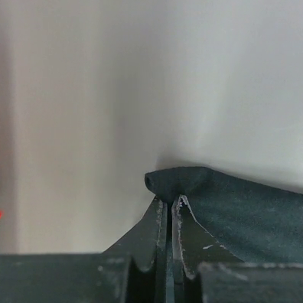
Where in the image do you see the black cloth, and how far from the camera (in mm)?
(287, 226), 139 mm

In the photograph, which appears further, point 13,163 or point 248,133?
point 13,163

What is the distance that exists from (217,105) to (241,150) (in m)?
0.024

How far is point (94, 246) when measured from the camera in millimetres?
170

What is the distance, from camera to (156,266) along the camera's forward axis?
6.7 centimetres

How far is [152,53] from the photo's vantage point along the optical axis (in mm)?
129

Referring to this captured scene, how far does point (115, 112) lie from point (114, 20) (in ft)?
0.128

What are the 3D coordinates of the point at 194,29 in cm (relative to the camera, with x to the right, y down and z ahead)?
(1.7, -5.0, 12.4)

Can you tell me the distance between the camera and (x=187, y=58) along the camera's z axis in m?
0.128

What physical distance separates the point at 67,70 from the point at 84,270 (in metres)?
0.120

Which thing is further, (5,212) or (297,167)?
(5,212)

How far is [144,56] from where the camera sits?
13.0cm

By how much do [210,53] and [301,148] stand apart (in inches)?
2.34

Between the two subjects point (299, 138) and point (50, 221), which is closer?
point (299, 138)

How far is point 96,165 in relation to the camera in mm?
152

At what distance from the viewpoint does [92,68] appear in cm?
13.6

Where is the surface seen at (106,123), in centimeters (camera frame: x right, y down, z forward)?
(-2.2, -1.3, 14.3)

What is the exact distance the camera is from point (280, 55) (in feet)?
0.399
